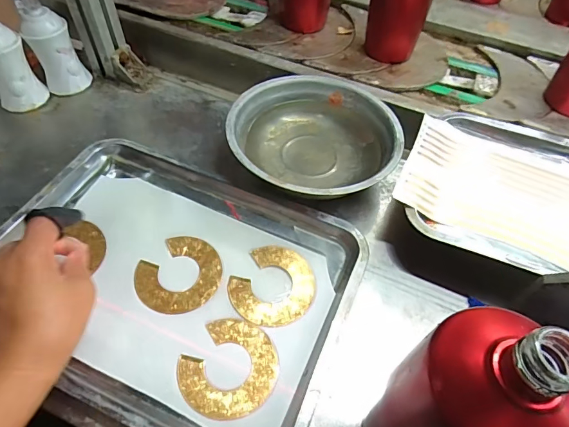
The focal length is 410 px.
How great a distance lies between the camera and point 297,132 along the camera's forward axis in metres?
0.530

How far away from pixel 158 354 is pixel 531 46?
72.2 centimetres

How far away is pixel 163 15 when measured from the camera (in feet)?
2.158

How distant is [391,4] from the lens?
1.858 feet

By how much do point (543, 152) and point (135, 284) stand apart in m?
0.486

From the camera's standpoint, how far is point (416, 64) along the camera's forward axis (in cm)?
62.2

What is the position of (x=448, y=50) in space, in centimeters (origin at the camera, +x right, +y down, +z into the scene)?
(26.6, -26.4, 66.1)

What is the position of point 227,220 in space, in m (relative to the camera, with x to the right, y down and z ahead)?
(-0.063, 0.008, 0.447)

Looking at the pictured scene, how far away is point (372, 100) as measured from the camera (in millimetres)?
514

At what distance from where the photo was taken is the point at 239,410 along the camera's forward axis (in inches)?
13.04

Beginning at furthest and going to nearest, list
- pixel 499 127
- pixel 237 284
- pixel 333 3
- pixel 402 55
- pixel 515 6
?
1. pixel 515 6
2. pixel 333 3
3. pixel 402 55
4. pixel 499 127
5. pixel 237 284

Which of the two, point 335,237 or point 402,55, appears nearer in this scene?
point 335,237

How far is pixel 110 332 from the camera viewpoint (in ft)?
1.181

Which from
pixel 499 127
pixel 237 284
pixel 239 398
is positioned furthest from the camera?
pixel 499 127

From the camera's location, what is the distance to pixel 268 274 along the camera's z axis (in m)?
0.408

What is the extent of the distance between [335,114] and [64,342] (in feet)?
1.338

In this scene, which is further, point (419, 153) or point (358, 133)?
point (358, 133)

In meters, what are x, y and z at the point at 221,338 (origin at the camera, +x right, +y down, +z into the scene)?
(-0.057, 0.114, 0.369)

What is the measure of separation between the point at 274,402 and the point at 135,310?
0.152m

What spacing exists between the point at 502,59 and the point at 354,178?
352 millimetres

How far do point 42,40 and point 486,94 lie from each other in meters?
0.612

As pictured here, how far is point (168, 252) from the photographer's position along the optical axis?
42.2 centimetres

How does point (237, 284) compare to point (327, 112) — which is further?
point (327, 112)
